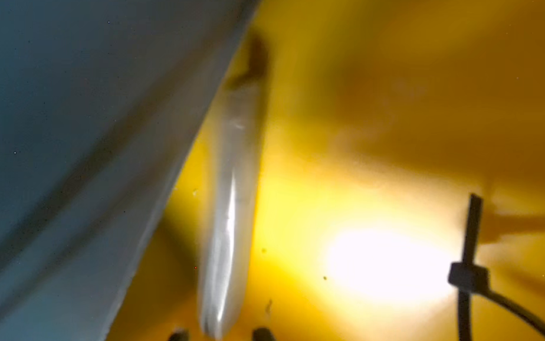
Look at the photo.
[request] please estimate depth for point (x=472, y=186)
[reply] 11.4 cm
[request] what depth is point (x=535, y=36) at
[reply] 9.4 cm
[request] What's the distance from my viewpoint to point (x=299, y=166)?
[reply] 13.7 cm
[request] How far apart are point (x=326, y=232) and point (x=405, y=227) in real space, point to point?
[reply] 2.5 cm
[request] Could you tell me how far apart point (x=299, y=166) and point (x=323, y=232) really are?
[reply] 2.2 cm
[request] depth of point (x=326, y=232)
[reply] 14.1 cm
[request] If I'm looking through this camera, how far away is point (x=445, y=281)?
[reply] 12.8 cm
